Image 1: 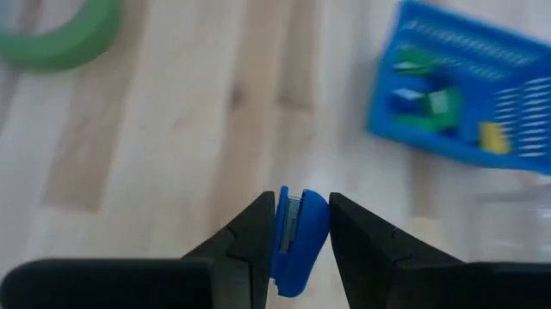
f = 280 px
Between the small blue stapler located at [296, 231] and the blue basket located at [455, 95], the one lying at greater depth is the blue basket.
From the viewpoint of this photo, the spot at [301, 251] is 0.095 meters away.
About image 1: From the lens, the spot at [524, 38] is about 0.231 meters away.
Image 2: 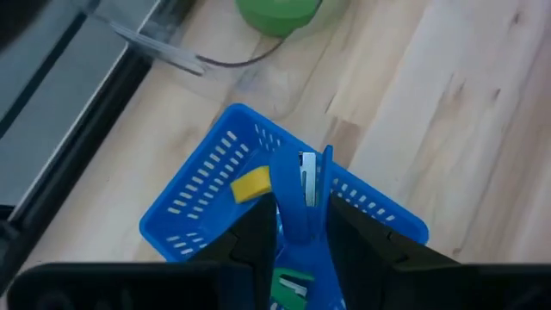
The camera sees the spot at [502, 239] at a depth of 0.203 meters.
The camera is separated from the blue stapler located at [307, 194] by 0.107 meters.
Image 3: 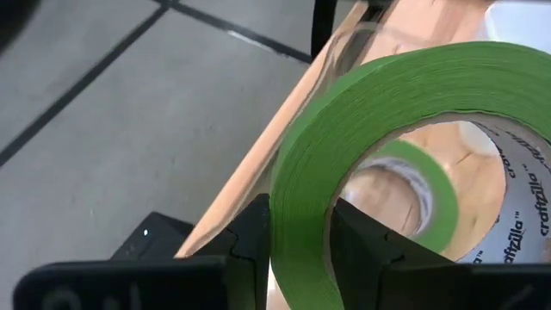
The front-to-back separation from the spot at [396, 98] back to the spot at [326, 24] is 0.328 meters.
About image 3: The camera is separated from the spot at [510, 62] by 0.079 meters.
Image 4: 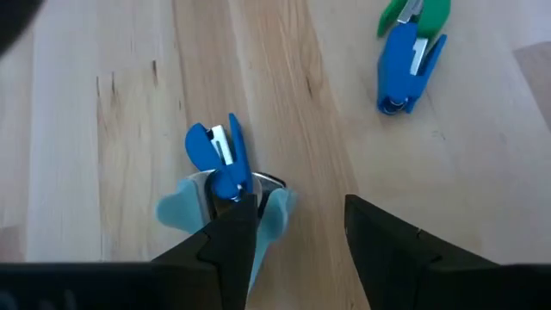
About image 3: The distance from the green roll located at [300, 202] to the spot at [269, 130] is 0.222 meters.
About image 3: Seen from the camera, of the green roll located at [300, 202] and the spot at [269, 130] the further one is the spot at [269, 130].
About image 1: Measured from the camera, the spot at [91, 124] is 0.240 meters away.
